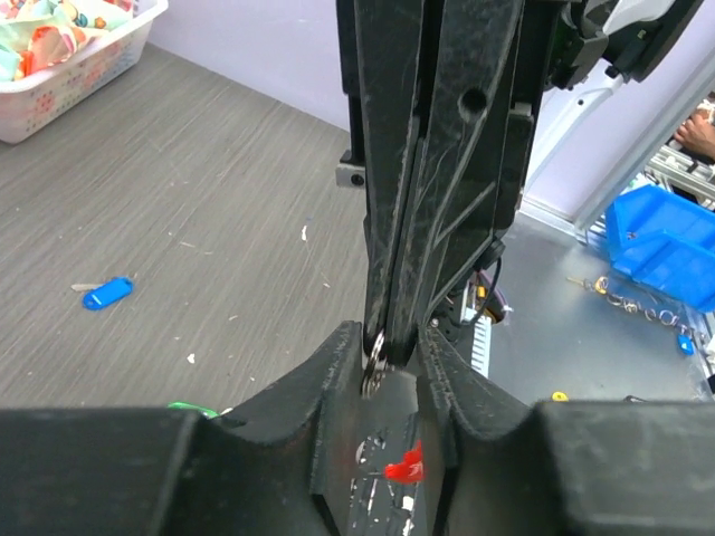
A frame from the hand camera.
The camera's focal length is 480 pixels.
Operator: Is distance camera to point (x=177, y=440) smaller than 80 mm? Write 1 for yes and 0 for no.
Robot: 1
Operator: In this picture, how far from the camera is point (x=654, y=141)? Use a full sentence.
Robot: Point (x=654, y=141) lies at roughly 29.2 in from the camera.
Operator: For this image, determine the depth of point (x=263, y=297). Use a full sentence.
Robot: The estimated depth of point (x=263, y=297) from the camera is 22.3 in.
